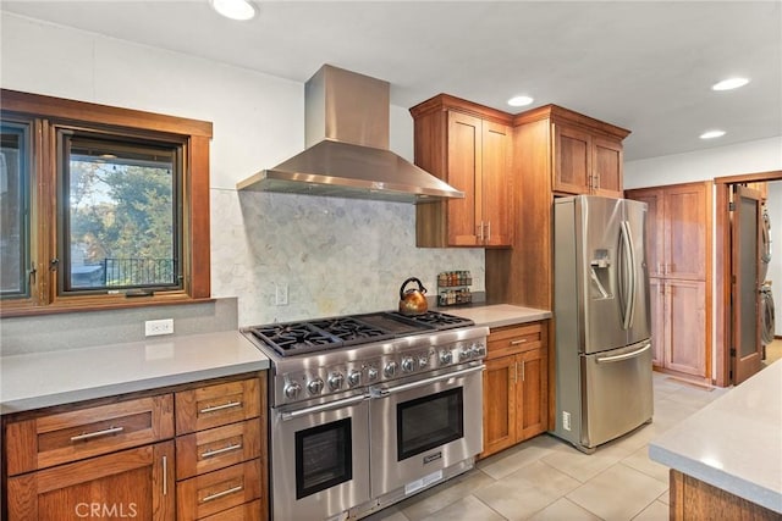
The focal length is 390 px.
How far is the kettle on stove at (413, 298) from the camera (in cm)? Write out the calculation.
Endpoints: (413, 276), (413, 314)
Physical size ≈ 25.8 cm
Apparent size = 314 - 276 = 38 px
Distance = focal length × physical size / apparent size = 390 × 25.8 / 38 = 264.8 cm
